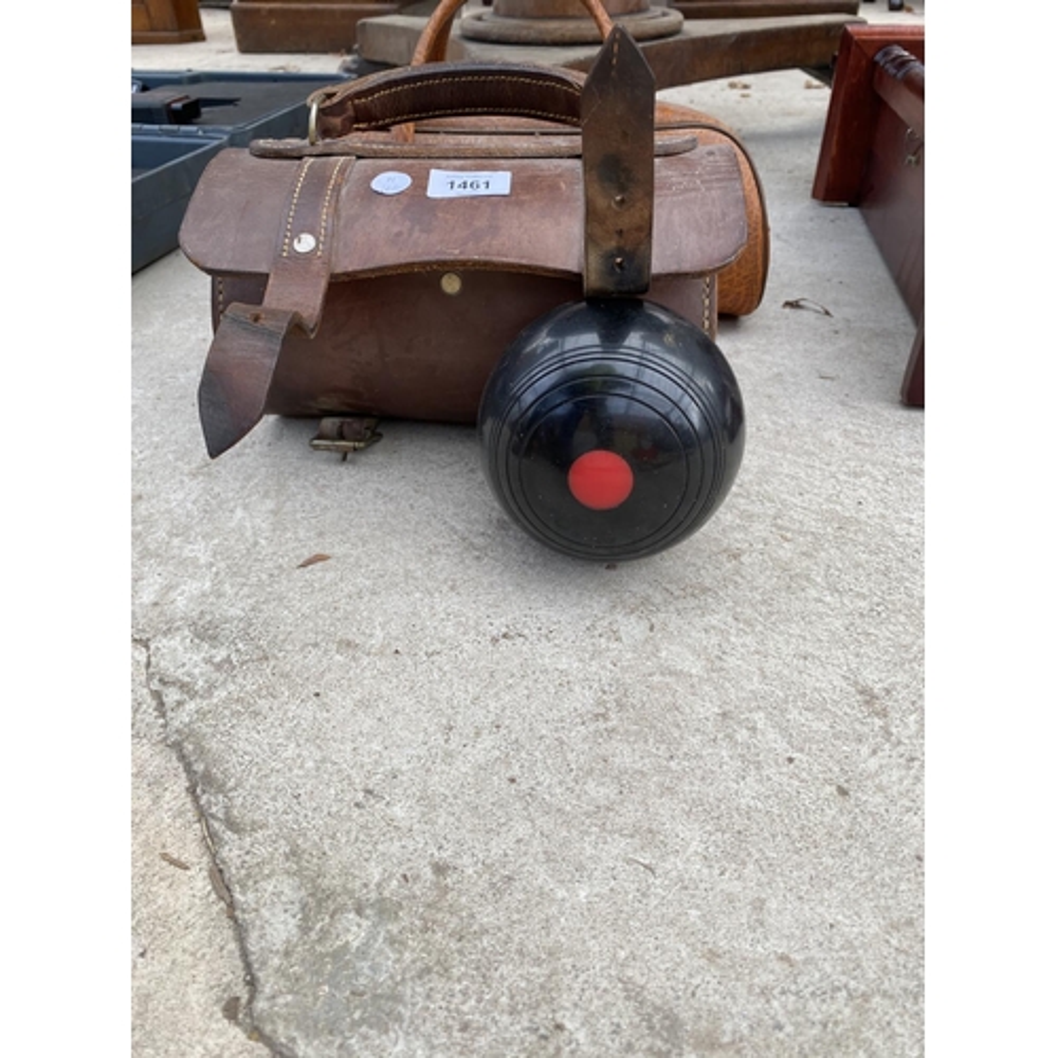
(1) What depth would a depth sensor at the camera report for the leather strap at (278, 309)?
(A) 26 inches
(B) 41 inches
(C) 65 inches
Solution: A
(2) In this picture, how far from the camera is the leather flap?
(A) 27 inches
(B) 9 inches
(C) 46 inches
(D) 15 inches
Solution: A
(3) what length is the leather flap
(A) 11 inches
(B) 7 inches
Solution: A
